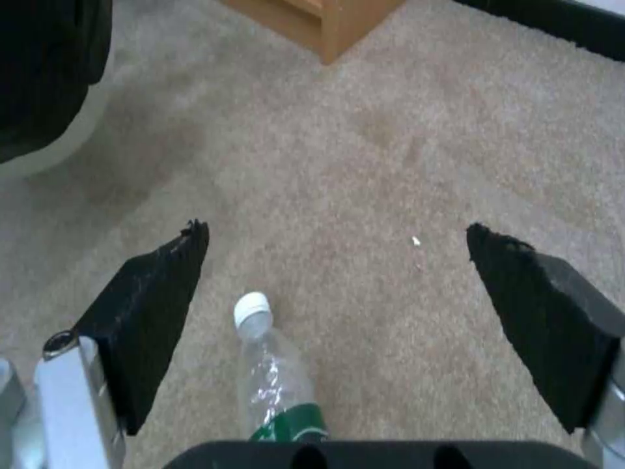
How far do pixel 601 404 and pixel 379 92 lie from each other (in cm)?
46.7

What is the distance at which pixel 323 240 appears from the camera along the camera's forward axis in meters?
0.35

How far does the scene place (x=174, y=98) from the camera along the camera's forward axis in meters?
0.49

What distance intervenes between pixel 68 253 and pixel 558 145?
620mm

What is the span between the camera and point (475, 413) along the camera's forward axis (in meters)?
0.26

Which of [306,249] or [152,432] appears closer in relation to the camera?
[152,432]

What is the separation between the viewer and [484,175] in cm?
40.2

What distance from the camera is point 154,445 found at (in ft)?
0.82

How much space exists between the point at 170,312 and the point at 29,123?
0.589 ft

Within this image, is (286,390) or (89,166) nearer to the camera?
(286,390)

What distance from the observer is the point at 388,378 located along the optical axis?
277 mm

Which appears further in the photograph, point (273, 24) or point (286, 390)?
point (273, 24)

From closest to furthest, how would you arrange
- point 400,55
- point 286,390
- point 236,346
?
point 286,390 → point 236,346 → point 400,55

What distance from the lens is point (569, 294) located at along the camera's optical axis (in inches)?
3.14

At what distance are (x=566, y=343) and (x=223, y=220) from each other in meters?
0.33

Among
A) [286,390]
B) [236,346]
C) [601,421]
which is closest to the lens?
[601,421]

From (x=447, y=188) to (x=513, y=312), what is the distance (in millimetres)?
315

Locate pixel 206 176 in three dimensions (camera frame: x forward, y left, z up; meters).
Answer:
(0.403, 0.136, 0.057)

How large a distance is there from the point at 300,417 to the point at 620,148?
19.98 inches

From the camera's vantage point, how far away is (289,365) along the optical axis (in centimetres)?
24.1

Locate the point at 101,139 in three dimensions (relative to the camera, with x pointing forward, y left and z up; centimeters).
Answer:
(44.0, 29.6, 10.1)

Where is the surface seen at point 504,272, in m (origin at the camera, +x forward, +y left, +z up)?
(0.102, -0.062, -0.009)

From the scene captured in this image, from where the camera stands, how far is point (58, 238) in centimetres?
35.4
